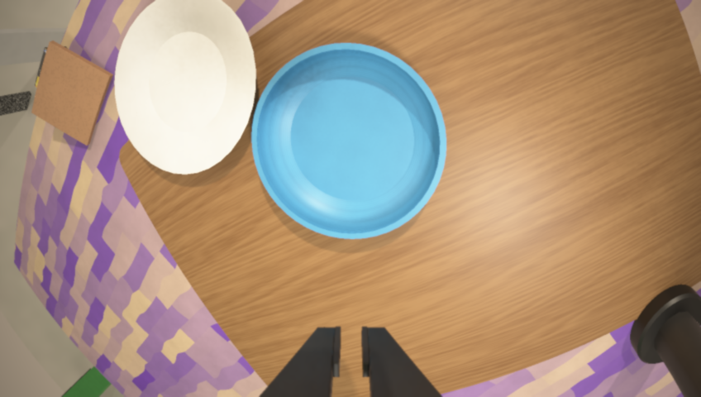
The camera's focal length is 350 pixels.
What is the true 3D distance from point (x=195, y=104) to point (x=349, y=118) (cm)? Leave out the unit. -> 13.4
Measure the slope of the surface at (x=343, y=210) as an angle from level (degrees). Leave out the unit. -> 33
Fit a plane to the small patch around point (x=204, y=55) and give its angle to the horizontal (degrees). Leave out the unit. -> 0
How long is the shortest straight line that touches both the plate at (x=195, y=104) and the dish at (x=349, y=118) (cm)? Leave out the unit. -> 0.7
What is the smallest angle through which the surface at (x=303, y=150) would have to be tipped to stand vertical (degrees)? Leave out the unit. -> 90
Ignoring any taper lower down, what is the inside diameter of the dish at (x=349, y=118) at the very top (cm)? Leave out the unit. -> 12.9
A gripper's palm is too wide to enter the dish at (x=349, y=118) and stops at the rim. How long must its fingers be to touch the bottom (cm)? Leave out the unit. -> 2.2
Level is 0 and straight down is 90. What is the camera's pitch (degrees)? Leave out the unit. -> 68
